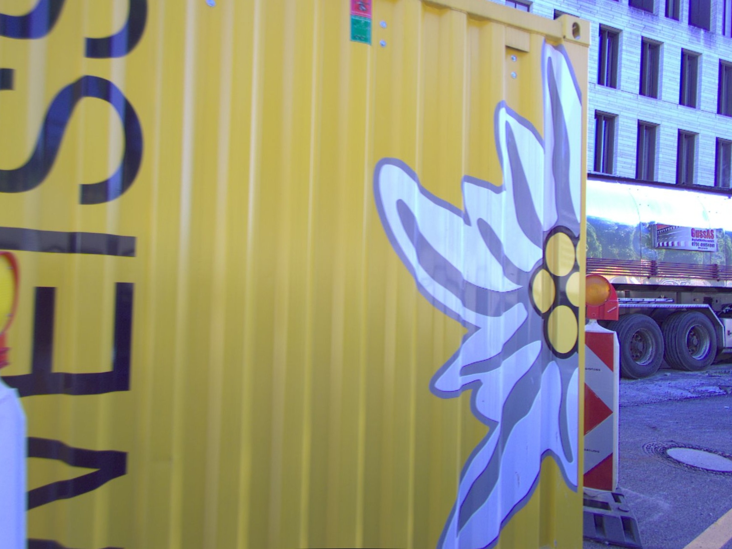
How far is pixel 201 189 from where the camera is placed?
159 centimetres

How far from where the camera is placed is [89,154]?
123 centimetres

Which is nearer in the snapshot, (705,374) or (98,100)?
(98,100)

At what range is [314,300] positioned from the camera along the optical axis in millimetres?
1554

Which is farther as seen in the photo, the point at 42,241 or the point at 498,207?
the point at 498,207

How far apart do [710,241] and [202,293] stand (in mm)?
9907

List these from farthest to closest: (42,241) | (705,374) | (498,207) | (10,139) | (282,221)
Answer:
(705,374)
(498,207)
(282,221)
(42,241)
(10,139)

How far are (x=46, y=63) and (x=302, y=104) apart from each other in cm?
75

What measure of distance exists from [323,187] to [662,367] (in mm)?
8430

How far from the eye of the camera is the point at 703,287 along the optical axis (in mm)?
9554

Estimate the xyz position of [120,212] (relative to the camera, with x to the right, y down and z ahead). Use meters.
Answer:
(-0.73, -0.18, 1.31)

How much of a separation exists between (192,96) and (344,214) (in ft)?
1.95

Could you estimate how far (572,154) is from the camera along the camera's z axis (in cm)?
217

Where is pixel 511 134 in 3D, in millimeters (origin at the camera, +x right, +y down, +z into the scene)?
(665, -613, 2082)

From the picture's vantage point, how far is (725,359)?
9.07m

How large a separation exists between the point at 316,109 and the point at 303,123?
12 cm

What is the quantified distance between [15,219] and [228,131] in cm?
61

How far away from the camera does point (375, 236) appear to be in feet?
5.54

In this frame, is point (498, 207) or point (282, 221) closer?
point (282, 221)

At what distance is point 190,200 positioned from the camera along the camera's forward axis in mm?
1619

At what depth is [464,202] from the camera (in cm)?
195

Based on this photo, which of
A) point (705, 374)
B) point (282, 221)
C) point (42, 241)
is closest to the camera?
point (42, 241)

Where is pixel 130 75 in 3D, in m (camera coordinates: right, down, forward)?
(-0.71, -0.58, 1.35)
